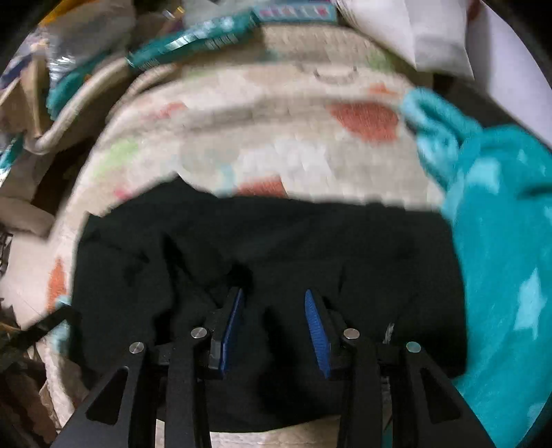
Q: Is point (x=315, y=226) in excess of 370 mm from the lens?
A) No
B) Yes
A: A
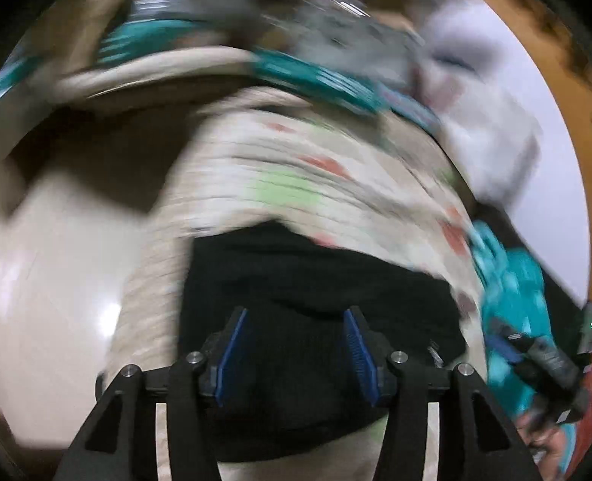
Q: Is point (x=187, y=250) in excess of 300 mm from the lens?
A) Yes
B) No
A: B
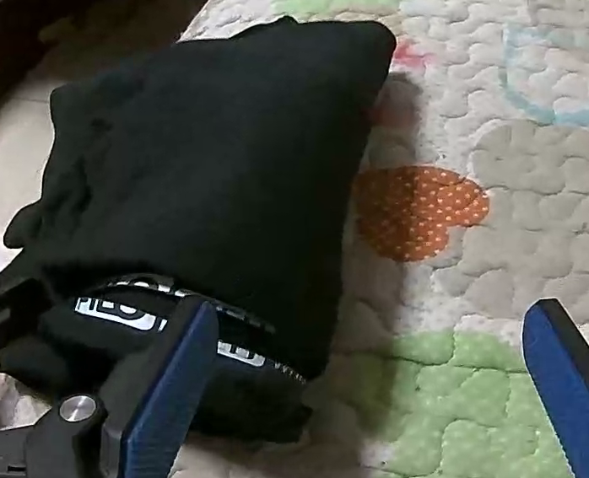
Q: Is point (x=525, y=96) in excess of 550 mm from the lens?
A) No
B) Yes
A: A
